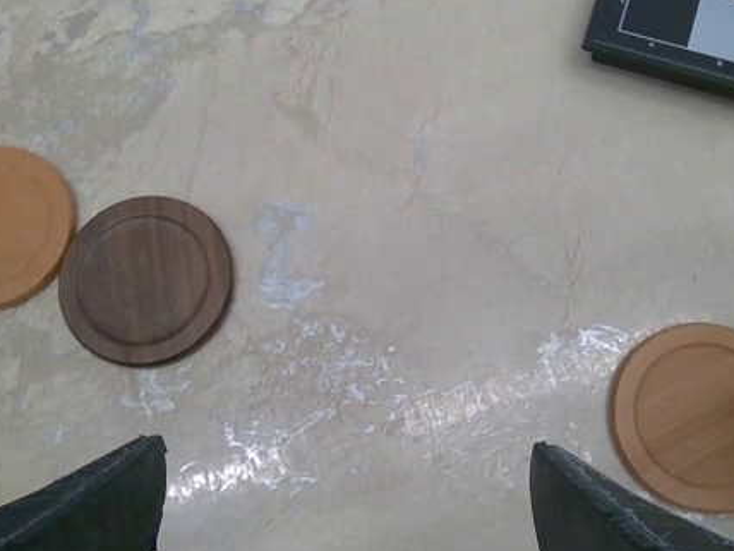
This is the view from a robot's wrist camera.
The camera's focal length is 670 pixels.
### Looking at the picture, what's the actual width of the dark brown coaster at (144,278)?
Around 8.8 centimeters.

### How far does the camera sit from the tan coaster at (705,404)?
Around 31.7 centimeters.

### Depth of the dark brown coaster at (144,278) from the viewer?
Around 33.7 centimeters.

